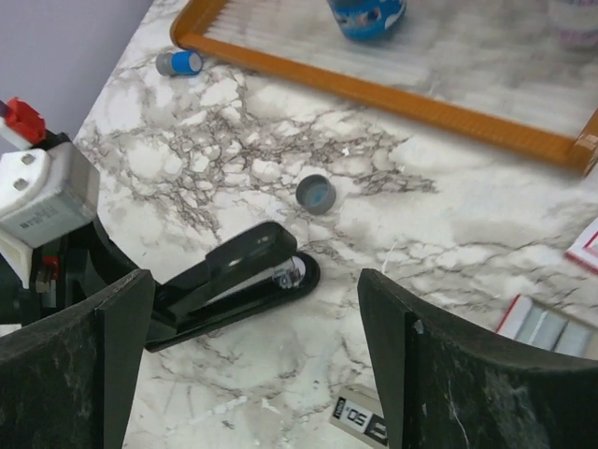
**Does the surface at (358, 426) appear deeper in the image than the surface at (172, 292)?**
No

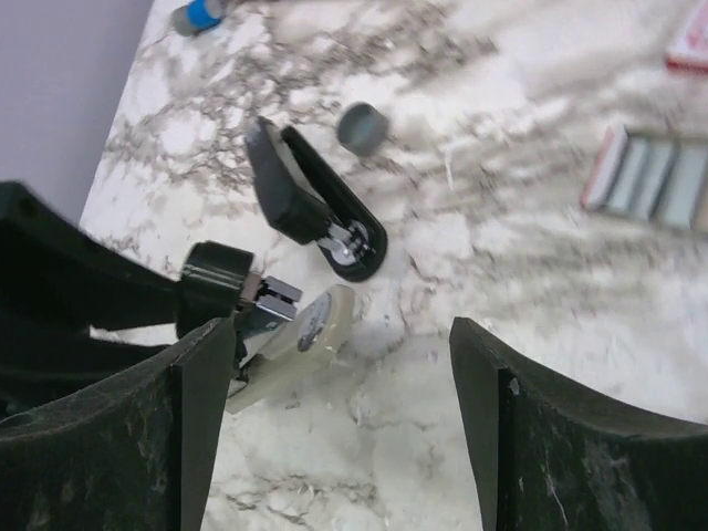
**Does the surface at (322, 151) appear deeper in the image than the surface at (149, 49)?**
No

